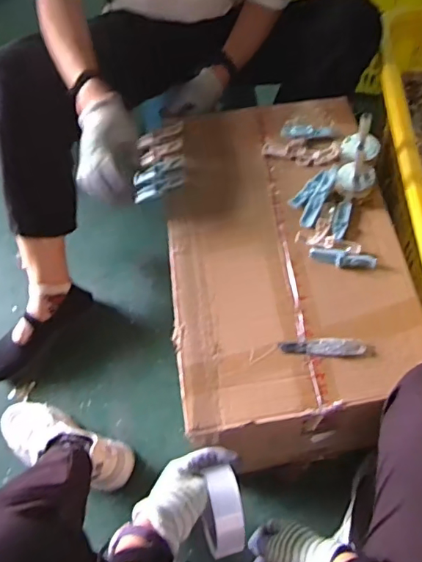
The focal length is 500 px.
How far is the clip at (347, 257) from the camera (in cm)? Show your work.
Opposite edges: (308, 253), (377, 264)
True size across the view ≈ 10.6 cm
Apparent size = √((377 - 308)² + (264 - 253)²) = 70 px
Distance = focal length · true size / apparent size = 500 · 10.6 / 70 = 75.7 cm
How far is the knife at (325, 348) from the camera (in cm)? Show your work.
Opposite edges: (278, 345), (374, 349)
True size across the view ≈ 13.5 cm
Apparent size = √((374 - 278)² + (349 - 345)²) = 96 px
Distance = focal length · true size / apparent size = 500 · 13.5 / 96 = 70.3 cm
